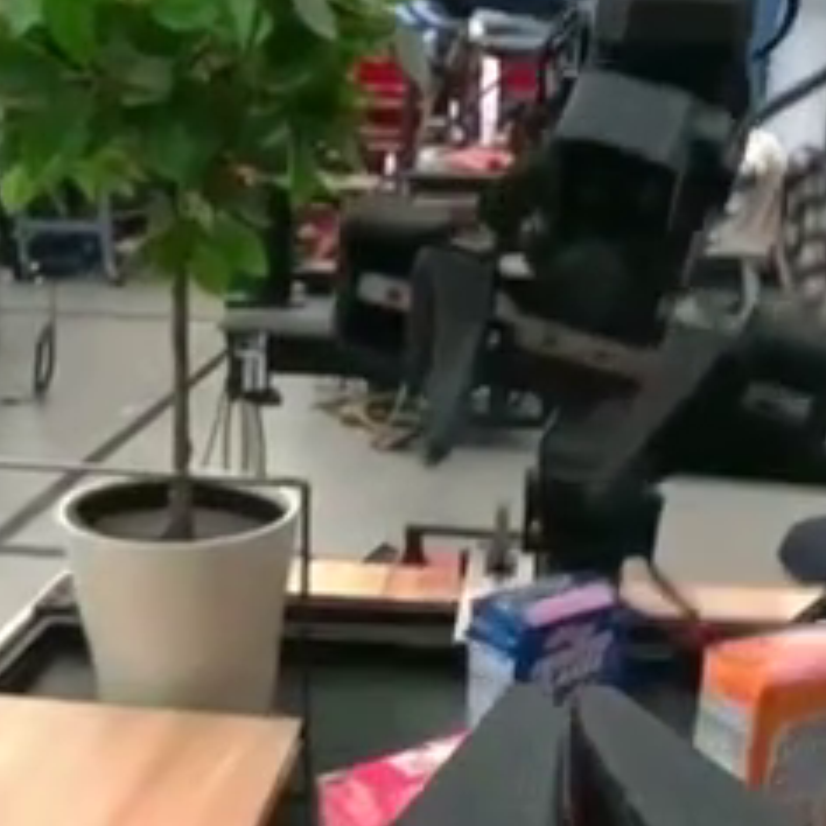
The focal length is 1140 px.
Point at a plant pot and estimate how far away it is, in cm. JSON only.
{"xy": [183, 600], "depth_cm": 59.6}
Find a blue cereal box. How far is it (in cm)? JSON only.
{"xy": [547, 624], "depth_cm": 56.2}
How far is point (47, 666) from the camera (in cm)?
74.2
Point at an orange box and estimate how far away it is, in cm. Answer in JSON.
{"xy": [789, 680], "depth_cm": 50.6}
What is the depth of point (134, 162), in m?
0.507
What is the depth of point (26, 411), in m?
4.289
